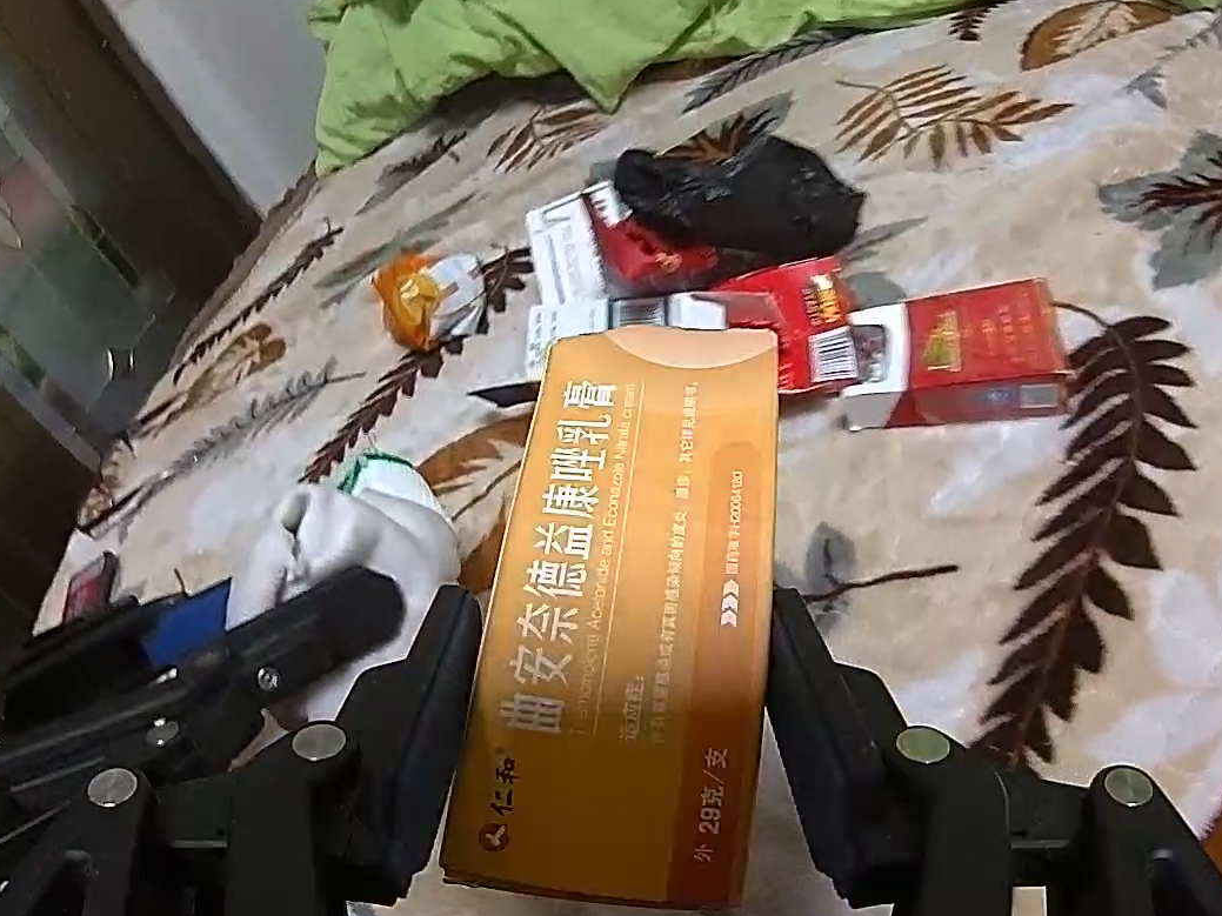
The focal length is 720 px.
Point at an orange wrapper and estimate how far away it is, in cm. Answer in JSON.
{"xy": [411, 296], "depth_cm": 41.9}
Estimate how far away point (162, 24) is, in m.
0.986
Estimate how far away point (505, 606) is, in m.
0.108
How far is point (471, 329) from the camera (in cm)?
44.7
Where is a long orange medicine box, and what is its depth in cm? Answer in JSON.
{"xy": [628, 602], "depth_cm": 10.7}
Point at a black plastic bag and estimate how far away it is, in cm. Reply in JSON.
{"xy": [740, 202], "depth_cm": 29.9}
